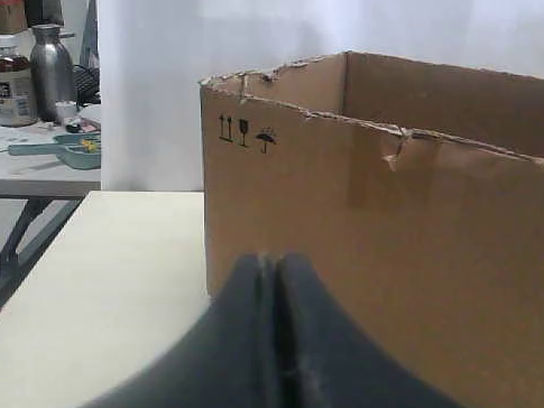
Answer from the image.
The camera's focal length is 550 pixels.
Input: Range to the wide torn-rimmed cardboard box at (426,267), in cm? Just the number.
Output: 32.6
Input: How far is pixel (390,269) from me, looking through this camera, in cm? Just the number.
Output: 34.3
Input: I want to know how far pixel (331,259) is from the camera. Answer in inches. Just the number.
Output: 14.7
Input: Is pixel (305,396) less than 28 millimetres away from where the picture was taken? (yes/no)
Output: no
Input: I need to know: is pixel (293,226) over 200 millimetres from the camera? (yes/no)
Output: yes
